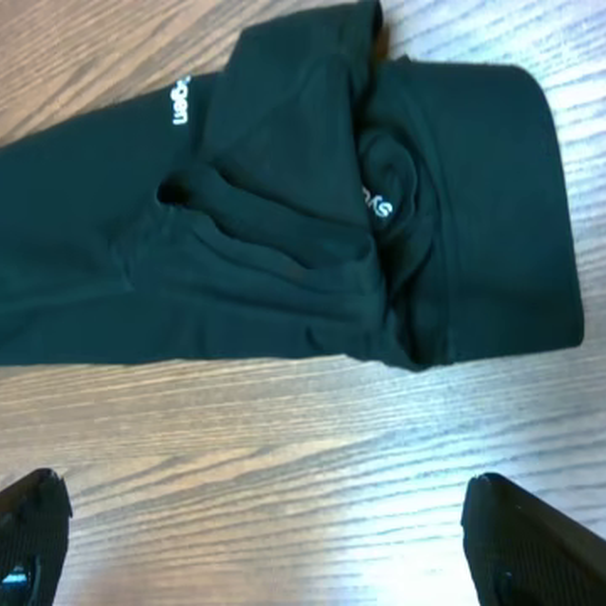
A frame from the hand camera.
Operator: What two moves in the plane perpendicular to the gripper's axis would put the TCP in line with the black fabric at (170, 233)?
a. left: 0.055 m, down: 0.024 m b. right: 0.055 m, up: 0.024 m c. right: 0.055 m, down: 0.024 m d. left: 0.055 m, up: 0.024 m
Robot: a
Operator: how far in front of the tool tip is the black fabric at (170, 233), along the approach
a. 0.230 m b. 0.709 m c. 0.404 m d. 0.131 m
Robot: a
